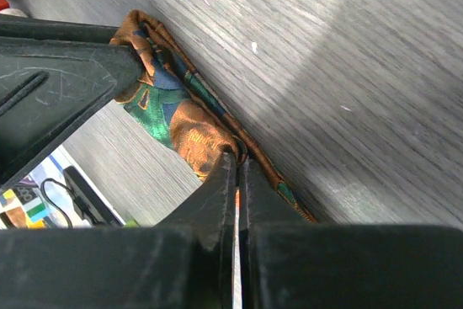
remaining stroke from the fingertips to the fabric seen at (170, 100) (centimetres): 2
the fabric seen at (170, 100) L-R distance from jaws (centimetres): left 3
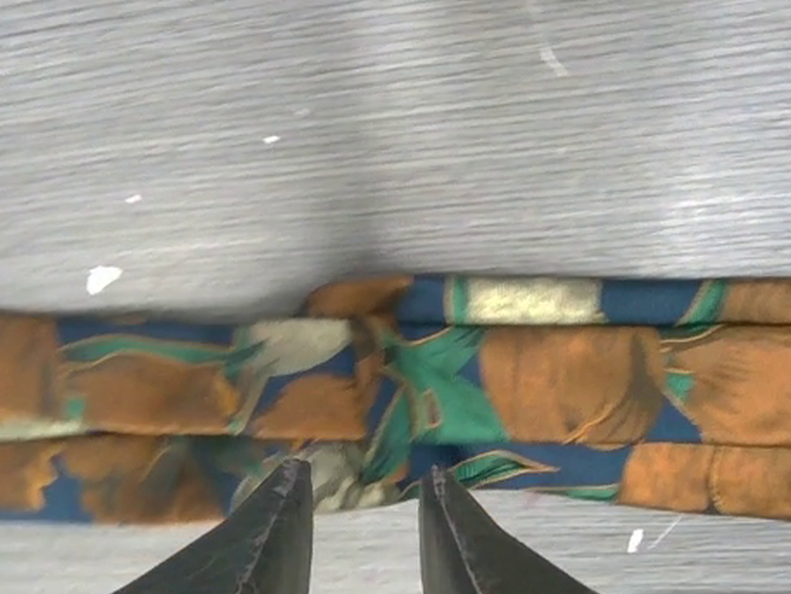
remaining stroke from the fingertips to the fabric seen at (771, 398) (centimetres): 5
the fabric seen at (771, 398) L-R distance from jaws (centimetres): right 11
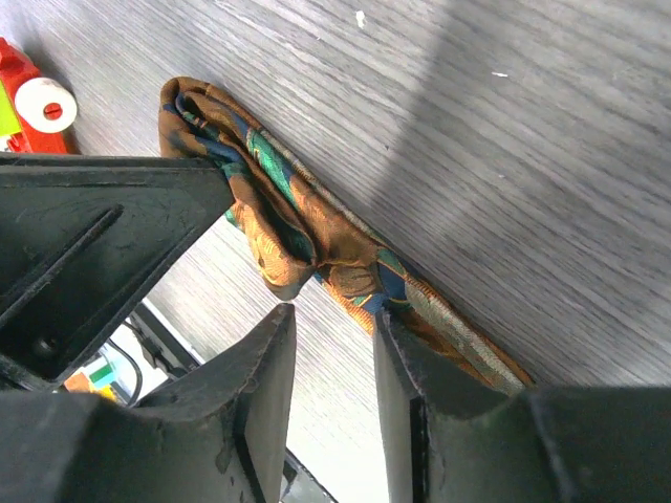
remaining stroke from the fingertips to the small brick toy seen at (13, 104) (centimetres): 13
the small brick toy seen at (13, 104) L-R distance from jaws (centimetres): left 17
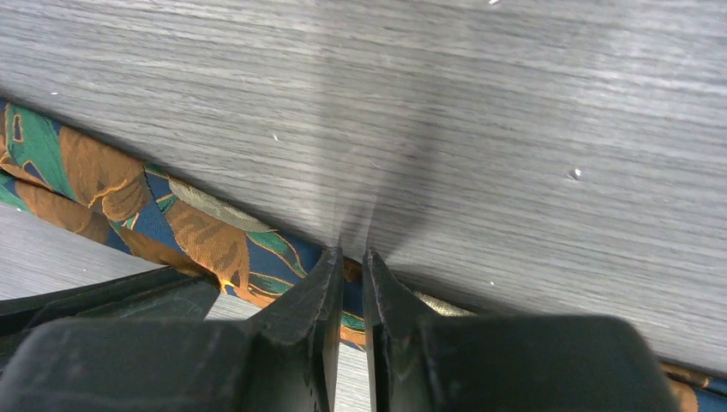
remaining stroke from the fingertips to the fabric seen at (105, 195) (centimetres): 2
the fabric seen at (105, 195) L-R distance from jaws (centimetres): left 10
